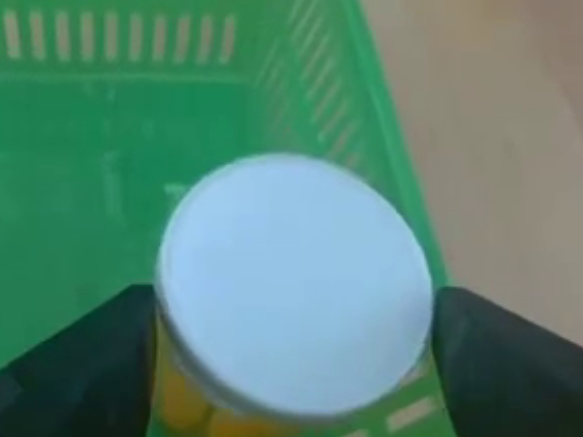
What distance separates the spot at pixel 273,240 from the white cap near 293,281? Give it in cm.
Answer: I'd say 0.7 cm.
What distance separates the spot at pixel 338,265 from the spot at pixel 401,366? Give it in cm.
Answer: I'd say 1.9 cm.
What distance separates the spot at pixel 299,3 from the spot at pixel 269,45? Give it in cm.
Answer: I'd say 2.0 cm.
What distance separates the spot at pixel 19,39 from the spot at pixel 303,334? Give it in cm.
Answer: I'd say 13.1 cm.
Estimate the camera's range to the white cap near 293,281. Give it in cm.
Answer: Roughly 10.6 cm.
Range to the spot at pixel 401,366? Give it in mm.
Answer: 105 mm.
